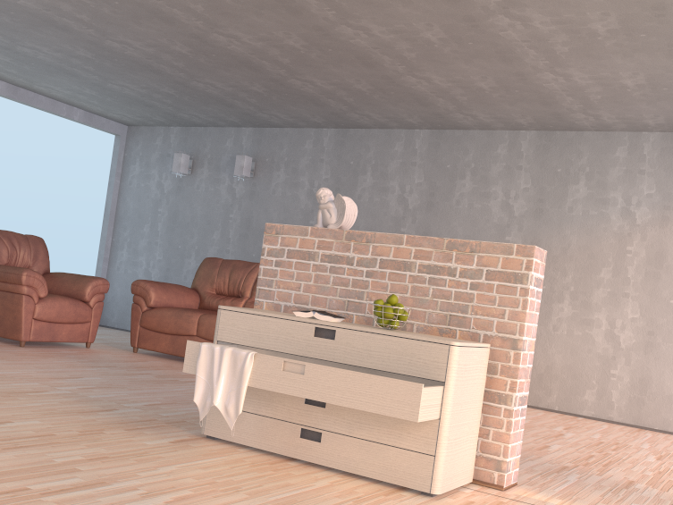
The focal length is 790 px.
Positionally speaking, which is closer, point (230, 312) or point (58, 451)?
point (58, 451)

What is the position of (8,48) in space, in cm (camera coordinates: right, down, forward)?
(-283, -175, 685)

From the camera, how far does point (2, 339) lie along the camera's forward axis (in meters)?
6.62

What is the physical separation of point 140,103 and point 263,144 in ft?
4.45

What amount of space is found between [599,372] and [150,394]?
3.91m

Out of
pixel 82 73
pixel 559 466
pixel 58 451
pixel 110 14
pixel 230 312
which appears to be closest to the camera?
pixel 58 451

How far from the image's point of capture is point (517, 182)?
23.8 ft

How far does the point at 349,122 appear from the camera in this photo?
7.93m

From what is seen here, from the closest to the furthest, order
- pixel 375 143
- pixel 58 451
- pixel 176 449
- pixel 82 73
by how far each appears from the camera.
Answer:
pixel 58 451 < pixel 176 449 < pixel 82 73 < pixel 375 143

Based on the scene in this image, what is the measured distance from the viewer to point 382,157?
7970 millimetres

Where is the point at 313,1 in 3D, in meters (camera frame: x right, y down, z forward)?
(-0.14, -1.51, 4.82)

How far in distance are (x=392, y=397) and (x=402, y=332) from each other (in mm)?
401

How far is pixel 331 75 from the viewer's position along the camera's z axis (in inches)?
250

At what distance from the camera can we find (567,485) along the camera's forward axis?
3.66 meters

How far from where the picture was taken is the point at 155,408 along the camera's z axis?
4235 millimetres

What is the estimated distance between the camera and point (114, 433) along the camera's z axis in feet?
11.2

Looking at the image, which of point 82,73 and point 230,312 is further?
point 82,73

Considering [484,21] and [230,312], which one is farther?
[484,21]

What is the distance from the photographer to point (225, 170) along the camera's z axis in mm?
8914

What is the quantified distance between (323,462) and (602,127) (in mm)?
4658

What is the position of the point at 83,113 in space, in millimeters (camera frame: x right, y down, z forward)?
(-2903, -1588, 9113)

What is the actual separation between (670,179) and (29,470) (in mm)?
5685

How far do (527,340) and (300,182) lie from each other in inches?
205
